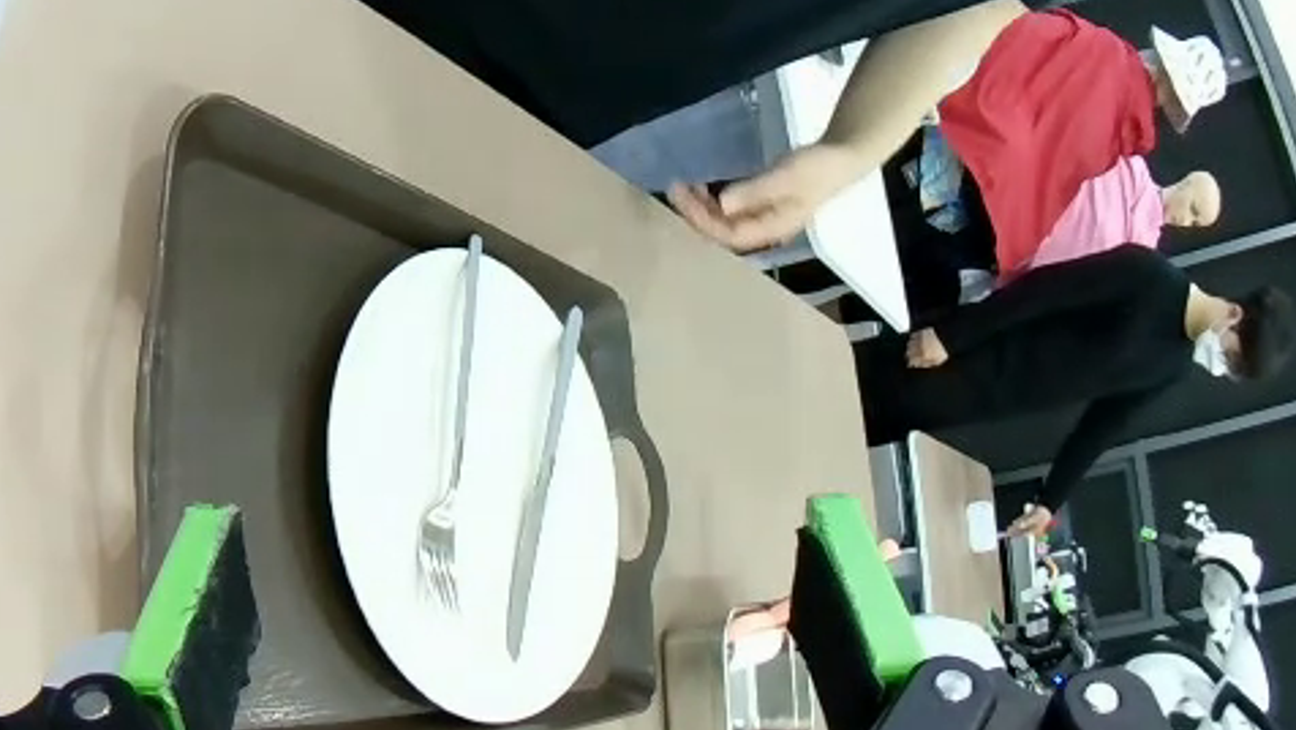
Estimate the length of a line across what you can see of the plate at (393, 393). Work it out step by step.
Actual size ≈ 25.3 cm
Opposite edges: (448, 249), (495, 723)
Size in the image = √((495 − 448)² + (723 − 249)²) = 476 px
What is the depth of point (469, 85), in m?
0.65
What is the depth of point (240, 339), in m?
0.43
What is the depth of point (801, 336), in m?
1.10
